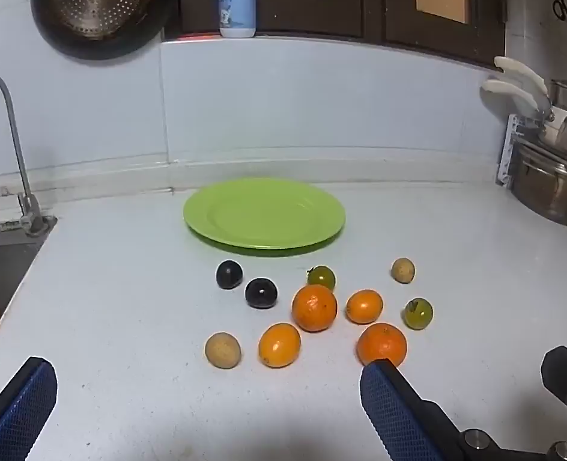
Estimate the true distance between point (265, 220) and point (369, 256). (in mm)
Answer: 146mm.
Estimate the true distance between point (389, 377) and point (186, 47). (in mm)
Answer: 546mm.
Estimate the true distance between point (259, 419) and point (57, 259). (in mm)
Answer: 319mm.
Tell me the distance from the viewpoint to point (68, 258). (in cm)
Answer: 39.4cm.
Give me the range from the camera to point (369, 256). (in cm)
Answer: 44.0cm.
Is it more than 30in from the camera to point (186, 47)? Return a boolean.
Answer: False
